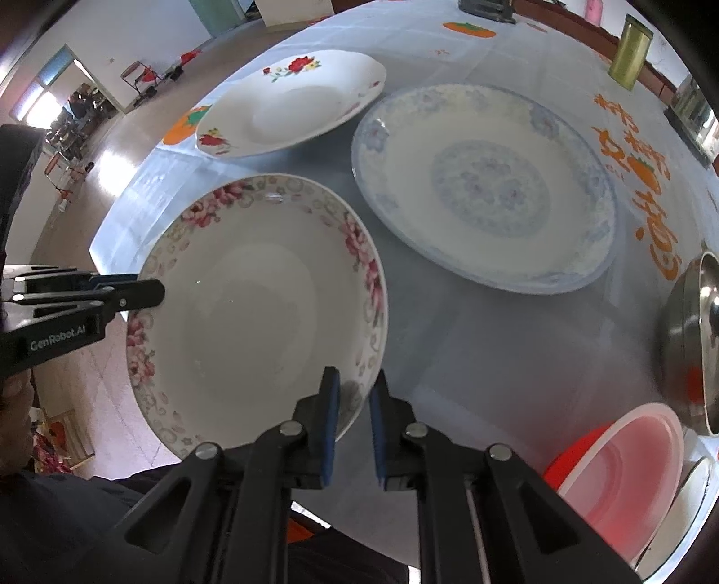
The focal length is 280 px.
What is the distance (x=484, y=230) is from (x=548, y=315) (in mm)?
63

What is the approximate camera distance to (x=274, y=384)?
14.7cm

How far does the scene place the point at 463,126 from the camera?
163 mm

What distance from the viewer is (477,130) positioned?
162 millimetres

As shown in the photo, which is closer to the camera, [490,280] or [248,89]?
[490,280]

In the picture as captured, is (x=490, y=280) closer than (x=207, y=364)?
Yes

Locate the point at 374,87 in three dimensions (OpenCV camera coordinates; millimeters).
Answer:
(18, -174, 166)

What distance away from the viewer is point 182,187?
0.21 metres

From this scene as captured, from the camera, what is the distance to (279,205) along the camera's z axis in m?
0.16

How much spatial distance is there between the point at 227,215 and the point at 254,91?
178 mm

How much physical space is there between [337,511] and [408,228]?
0.16 metres

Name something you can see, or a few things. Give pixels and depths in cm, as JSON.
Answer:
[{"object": "pink-flowered bowl", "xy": [256, 310], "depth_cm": 15.9}]

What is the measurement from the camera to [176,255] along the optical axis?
165mm

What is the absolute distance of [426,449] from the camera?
6.7cm

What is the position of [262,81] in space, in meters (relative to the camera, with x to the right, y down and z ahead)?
(-0.097, -0.246, 0.212)

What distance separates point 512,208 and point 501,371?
0.330ft

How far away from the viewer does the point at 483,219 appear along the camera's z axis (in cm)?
14.6
